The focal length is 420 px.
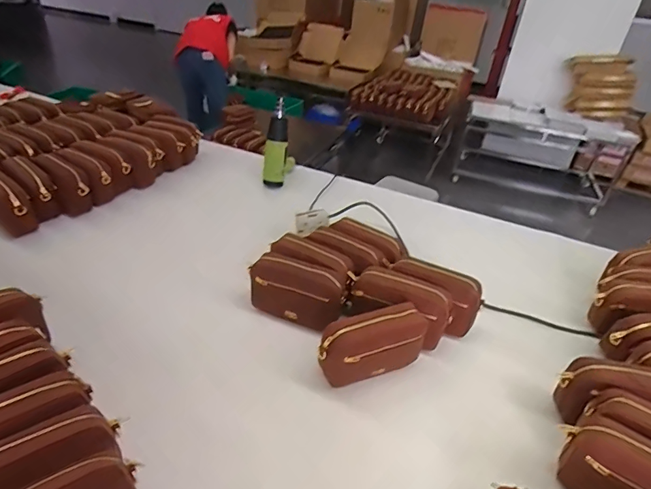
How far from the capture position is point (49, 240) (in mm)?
1067

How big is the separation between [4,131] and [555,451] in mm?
1489

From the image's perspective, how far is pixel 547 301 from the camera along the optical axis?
3.541ft

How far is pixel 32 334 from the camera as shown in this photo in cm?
63.4

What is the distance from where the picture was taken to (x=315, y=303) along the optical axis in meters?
0.84

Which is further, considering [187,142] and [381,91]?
[381,91]

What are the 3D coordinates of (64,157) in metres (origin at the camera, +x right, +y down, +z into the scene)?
(-0.679, -0.225, 1.092)

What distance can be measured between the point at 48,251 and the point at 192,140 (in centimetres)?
55.3

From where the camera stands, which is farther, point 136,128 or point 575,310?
point 136,128

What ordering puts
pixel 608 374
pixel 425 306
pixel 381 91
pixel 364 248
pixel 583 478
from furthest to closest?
pixel 381 91 → pixel 364 248 → pixel 425 306 → pixel 608 374 → pixel 583 478

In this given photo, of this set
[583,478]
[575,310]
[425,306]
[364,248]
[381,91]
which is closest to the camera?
[583,478]

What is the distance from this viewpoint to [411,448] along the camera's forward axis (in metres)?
0.69

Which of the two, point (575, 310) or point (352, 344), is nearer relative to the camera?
point (352, 344)

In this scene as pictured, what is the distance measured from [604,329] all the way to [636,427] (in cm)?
32.0

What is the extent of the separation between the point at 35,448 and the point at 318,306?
491 millimetres

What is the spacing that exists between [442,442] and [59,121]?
1.44 meters

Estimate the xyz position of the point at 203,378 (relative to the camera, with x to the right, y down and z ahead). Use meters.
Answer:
(-0.244, 0.268, 0.838)

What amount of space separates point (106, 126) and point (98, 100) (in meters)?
0.28

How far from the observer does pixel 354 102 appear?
8.725ft

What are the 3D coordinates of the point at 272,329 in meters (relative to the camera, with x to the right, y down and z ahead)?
(-0.110, 0.176, 0.873)

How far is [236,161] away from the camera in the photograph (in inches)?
56.79

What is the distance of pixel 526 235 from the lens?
111.3 centimetres

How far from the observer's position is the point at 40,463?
1.586 feet
